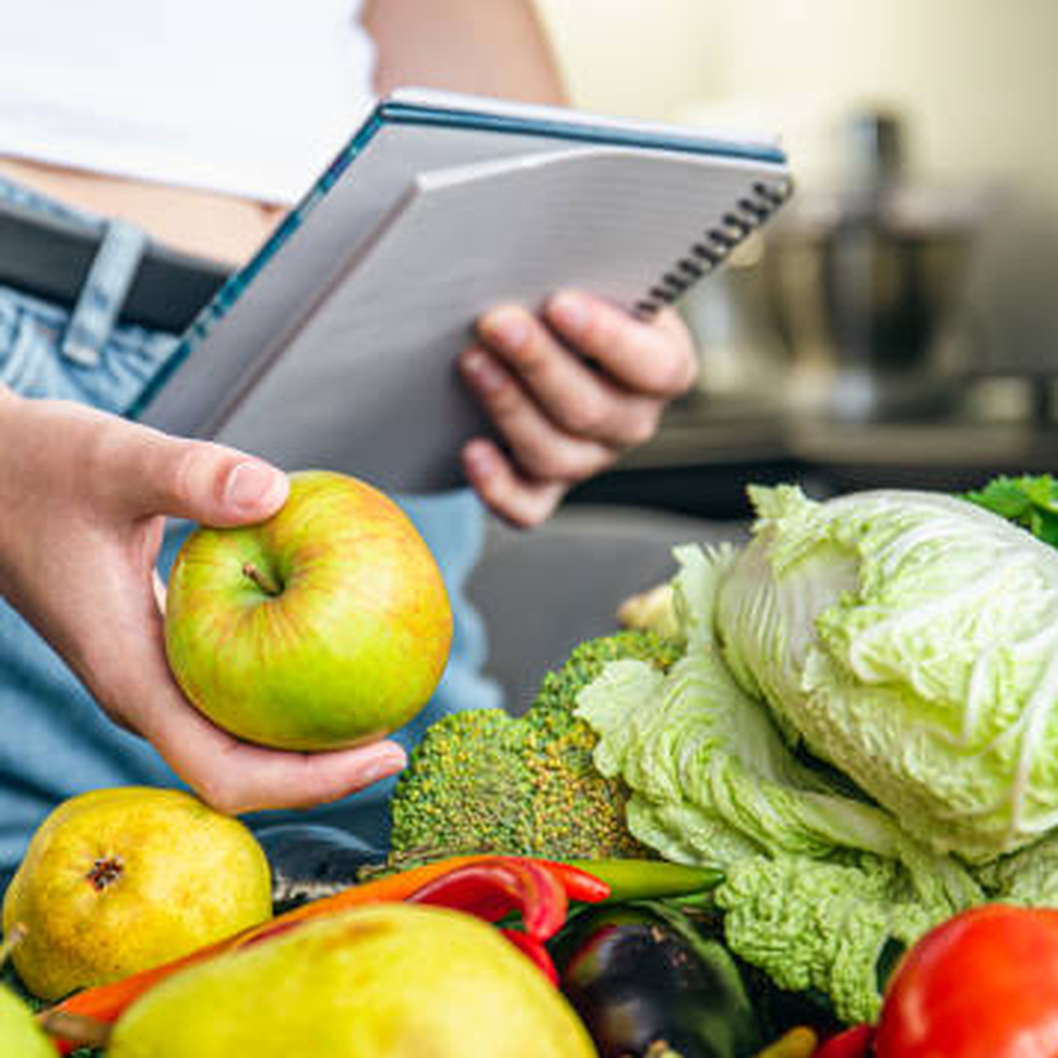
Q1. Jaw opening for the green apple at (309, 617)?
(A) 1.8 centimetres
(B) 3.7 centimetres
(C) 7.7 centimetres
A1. (C) 7.7 centimetres

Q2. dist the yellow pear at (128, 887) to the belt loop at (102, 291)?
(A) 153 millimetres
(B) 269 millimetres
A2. (B) 269 millimetres

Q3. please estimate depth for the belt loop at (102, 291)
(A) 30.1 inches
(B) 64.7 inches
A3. (A) 30.1 inches

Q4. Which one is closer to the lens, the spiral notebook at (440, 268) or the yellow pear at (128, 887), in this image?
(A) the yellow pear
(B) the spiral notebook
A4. (A) the yellow pear

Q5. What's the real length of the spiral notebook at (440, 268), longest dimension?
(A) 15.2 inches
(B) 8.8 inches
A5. (B) 8.8 inches

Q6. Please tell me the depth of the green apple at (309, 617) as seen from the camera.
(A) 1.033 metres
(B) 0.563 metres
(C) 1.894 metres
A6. (B) 0.563 metres

